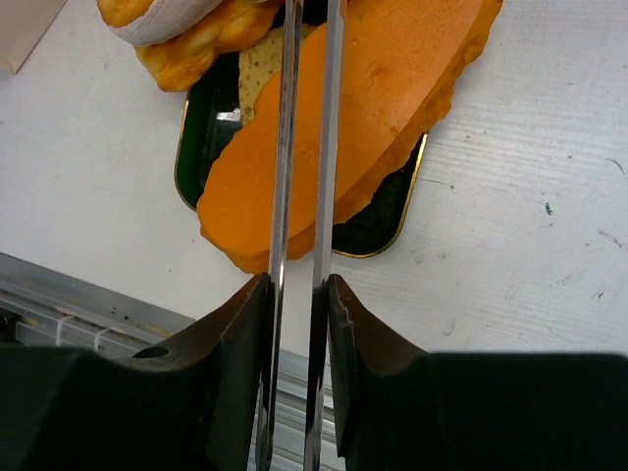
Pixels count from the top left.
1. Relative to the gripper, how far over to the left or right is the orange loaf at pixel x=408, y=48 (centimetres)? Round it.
right 6 cm
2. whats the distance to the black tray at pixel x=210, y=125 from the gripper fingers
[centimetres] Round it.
roughly 21 cm
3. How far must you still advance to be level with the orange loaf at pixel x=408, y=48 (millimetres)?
roughly 130 mm
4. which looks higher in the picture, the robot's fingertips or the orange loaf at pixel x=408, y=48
the orange loaf at pixel x=408, y=48
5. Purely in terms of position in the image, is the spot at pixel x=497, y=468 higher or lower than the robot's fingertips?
lower
